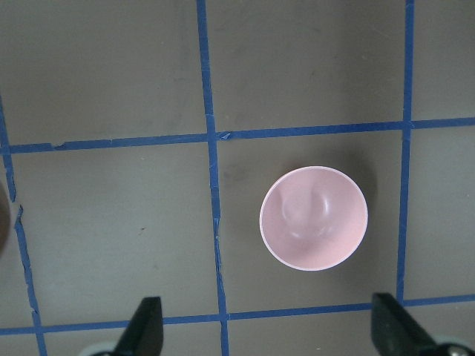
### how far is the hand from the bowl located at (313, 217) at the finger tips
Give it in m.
About 0.276 m.

